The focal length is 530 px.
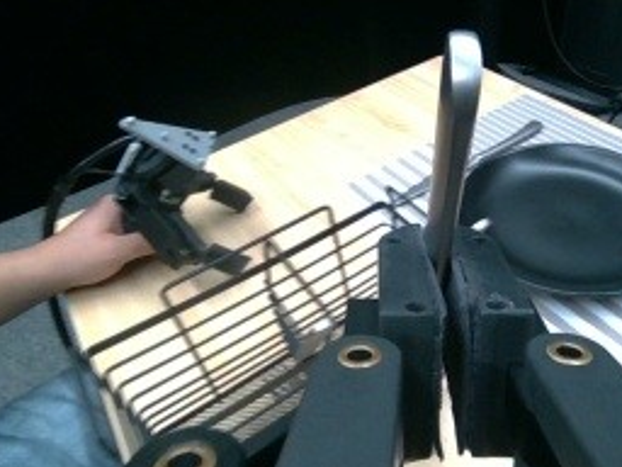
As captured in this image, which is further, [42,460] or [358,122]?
[358,122]

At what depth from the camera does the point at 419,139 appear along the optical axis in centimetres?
62.4

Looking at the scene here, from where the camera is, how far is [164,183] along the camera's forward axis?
483 mm

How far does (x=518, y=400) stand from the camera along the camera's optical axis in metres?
0.071

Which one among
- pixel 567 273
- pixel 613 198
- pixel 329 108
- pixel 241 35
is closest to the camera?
pixel 567 273

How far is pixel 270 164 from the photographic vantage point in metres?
0.640

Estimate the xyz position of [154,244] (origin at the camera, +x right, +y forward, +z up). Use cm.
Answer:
(-13.2, 47.8, -0.9)

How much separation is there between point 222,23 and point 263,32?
0.406ft

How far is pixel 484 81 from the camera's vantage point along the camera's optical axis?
27.59 inches

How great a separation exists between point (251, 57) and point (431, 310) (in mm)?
1618

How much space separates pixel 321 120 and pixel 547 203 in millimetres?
320

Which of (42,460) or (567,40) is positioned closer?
(42,460)

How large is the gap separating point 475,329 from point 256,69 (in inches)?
64.29

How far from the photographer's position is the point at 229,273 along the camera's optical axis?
0.503 m

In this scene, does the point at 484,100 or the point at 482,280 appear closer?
the point at 482,280

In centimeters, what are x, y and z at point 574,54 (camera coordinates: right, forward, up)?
(89.6, 168.4, 61.1)

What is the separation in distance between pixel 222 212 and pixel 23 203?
46.20 inches

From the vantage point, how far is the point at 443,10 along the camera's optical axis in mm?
1795

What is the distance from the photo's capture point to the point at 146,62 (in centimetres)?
147.4

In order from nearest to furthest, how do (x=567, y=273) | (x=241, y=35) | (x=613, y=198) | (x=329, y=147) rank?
(x=567, y=273)
(x=613, y=198)
(x=329, y=147)
(x=241, y=35)

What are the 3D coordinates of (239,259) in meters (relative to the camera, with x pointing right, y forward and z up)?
(-0.063, 0.497, -0.023)

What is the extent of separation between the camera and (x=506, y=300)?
75 mm

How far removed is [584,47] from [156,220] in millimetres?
1680
